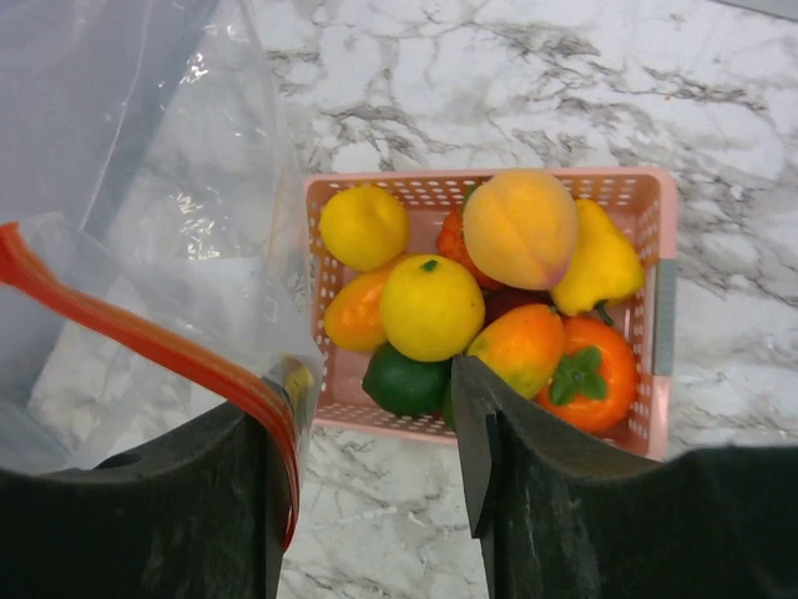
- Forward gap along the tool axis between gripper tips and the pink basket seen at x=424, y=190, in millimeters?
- about 258 millimeters
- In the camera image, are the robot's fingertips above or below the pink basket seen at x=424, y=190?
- below
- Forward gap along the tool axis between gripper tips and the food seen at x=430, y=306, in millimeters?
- about 136 millimeters
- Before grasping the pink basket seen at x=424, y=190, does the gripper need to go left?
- no
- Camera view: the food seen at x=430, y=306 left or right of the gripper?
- right
